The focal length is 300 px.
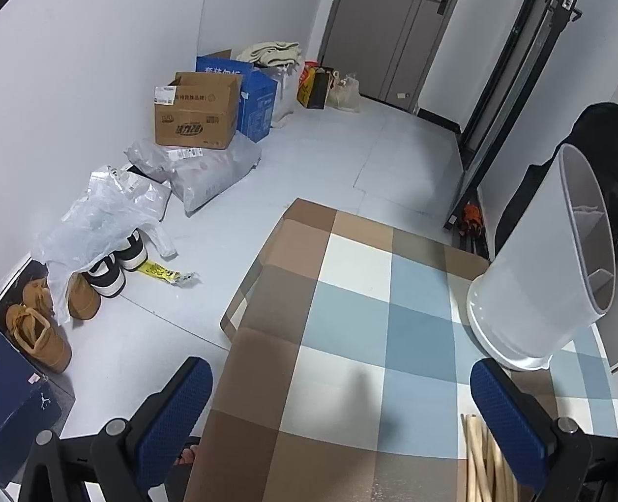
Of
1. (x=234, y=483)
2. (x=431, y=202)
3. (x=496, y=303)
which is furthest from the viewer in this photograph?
(x=431, y=202)

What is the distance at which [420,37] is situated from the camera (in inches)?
67.76

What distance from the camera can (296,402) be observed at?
17.4cm

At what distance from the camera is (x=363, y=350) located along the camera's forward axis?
0.211 meters

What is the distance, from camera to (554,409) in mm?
186

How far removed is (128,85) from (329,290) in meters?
0.922

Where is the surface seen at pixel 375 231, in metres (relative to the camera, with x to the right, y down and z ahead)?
(0.069, -0.020, 0.312)

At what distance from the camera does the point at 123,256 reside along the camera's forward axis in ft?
2.173

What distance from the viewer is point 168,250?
0.721 meters

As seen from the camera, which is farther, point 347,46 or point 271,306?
point 347,46

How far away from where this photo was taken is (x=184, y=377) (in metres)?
0.087

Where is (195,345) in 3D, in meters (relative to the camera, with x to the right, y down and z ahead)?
(-0.253, 0.202, 0.614)

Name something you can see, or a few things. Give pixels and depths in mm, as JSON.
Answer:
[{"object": "white cylindrical utensil holder", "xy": [533, 276], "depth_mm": 173}, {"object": "chopsticks", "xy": [484, 483], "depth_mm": 139}, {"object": "cardboard box", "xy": [198, 109], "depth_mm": 835}, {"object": "checked tablecloth", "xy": [341, 315], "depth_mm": 229}]

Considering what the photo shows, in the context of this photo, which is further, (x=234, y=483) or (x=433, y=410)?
(x=433, y=410)

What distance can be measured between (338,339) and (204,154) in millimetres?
874

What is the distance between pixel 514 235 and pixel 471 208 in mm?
1015

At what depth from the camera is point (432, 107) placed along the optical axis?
2065mm

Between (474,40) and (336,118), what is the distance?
4.150 ft
